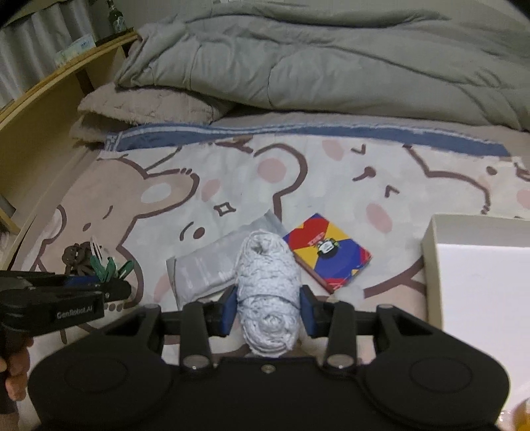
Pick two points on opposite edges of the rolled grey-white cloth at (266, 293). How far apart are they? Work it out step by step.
True size ≈ 3.2 cm
Edge pixels: (237, 293), (299, 293)
Apparent size = 299 − 237 = 62 px
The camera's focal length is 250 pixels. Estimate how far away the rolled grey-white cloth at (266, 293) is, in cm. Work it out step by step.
Distance from the camera = focal length × true size / apparent size = 250 × 3.2 / 62 = 12.9 cm
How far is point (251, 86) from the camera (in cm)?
49.4
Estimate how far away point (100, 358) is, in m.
0.05
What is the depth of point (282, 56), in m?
0.49
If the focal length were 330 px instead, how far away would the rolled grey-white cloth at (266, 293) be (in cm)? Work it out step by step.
Distance from the camera = focal length × true size / apparent size = 330 × 3.2 / 62 = 17.0 cm
